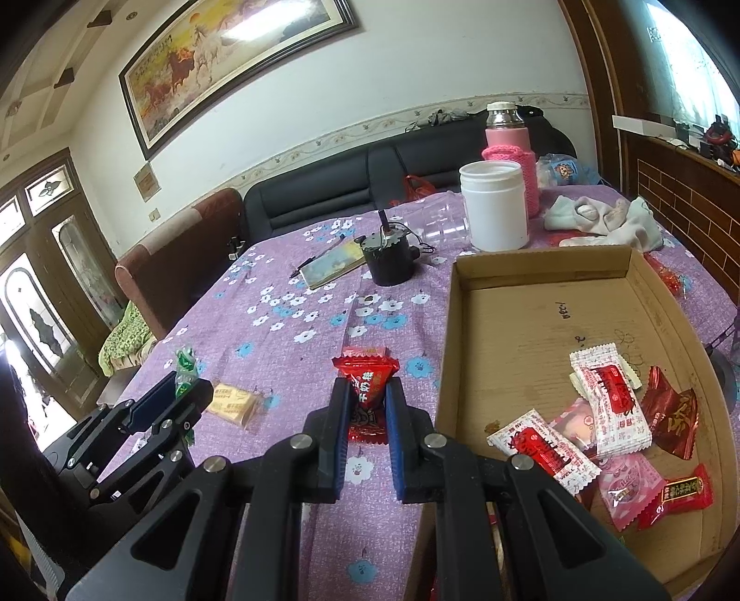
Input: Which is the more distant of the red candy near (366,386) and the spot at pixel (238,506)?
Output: The red candy near (366,386)
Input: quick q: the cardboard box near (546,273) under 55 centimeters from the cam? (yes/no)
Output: Yes
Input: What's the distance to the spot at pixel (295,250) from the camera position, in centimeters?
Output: 56 centimeters
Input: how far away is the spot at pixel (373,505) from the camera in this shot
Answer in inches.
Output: 6 inches
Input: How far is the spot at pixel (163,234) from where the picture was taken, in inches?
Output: 46 inches
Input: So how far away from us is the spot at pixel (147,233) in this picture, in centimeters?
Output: 208 centimeters
